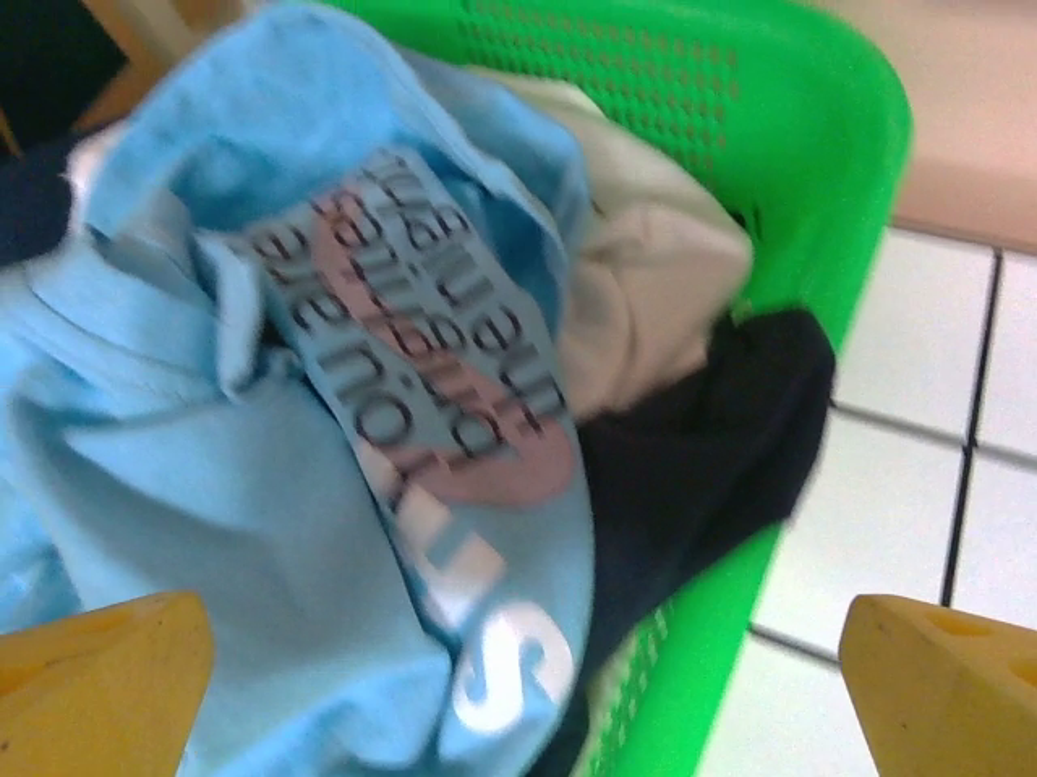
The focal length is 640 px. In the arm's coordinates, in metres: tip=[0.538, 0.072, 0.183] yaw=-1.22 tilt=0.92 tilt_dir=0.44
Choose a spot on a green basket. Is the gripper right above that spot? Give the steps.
Green basket: at (762, 97)
Spot straight below the gripper: (552, 652)
Error right in the picture ≈ 0.083 m
Error up in the picture ≈ 0.198 m
Picture right, in the arm's axes = (cos(yaw), sin(yaw)) = (cos(-1.22), sin(-1.22)) = (0.344, -0.939)
Picture up, in the arm's axes = (-sin(yaw), cos(yaw)) = (0.939, 0.344)
Move = error right · picture right + error up · picture up = 0.083 · (0.344, -0.939) + 0.198 · (0.939, 0.344) = (0.214, -0.010) m
New position = tip + move = (0.538, 0.072) + (0.214, -0.010) = (0.752, 0.062) m
Distance to move = √(0.214² + (-0.010)²) = 0.214 m
Lined up (within 0.02 m)? 0.214 ≥ 0.02, so no
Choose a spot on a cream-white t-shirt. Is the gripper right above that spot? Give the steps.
Cream-white t-shirt: at (647, 275)
Spot straight below the gripper: (552, 652)
Error right in the picture ≈ 0.033 m
Error up in the picture ≈ 0.118 m
Picture right, in the arm's axes = (cos(yaw), sin(yaw)) = (cos(-1.22), sin(-1.22)) = (0.344, -0.939)
Picture up, in the arm's axes = (-sin(yaw), cos(yaw)) = (0.939, 0.344)
Move = error right · picture right + error up · picture up = 0.033 · (0.344, -0.939) + 0.118 · (0.939, 0.344) = (0.122, 0.010) m
New position = tip + move = (0.538, 0.072) + (0.122, 0.010) = (0.660, 0.082) m
Distance to move = √(0.122² + 0.010²) = 0.122 m
Lined up (within 0.02 m)? 0.122 ≥ 0.02, so no
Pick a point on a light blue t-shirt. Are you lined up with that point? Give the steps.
Light blue t-shirt: at (242, 486)
Spot straight below the gripper: (552, 652)
Error right in the picture ≈ -0.066 m
Error up in the picture ≈ 0.033 m
Picture right, in the arm's axes = (cos(yaw), sin(yaw)) = (cos(-1.22), sin(-1.22)) = (0.344, -0.939)
Picture up, in the arm's axes = (-sin(yaw), cos(yaw)) = (0.939, 0.344)
Move = error right · picture right + error up · picture up = -0.066 · (0.344, -0.939) + 0.033 · (0.939, 0.344) = (0.008, 0.073) m
New position = tip + move = (0.538, 0.072) + (0.008, 0.073) = (0.546, 0.145) m
Distance to move = √(0.008² + 0.073²) = 0.073 m
Lined up (within 0.02 m)? 0.073 ≥ 0.02, so no
